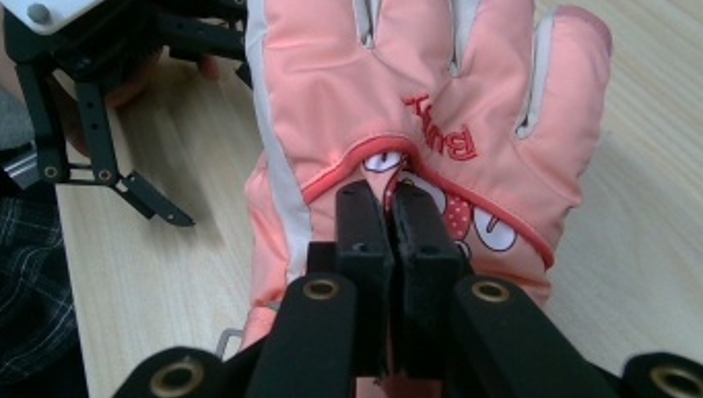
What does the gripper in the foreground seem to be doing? Pinching the fabric of a pink glove
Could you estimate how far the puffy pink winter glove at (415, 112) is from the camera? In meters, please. 0.106
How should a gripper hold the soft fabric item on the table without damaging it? Pinch a fold of the fabric gently and lift slowly so the stitching isn't pulled.
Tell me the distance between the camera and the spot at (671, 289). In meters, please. 0.187
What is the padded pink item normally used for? Keeping a hand warm
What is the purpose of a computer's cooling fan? It moves hot air away from the components so they don't overheat.
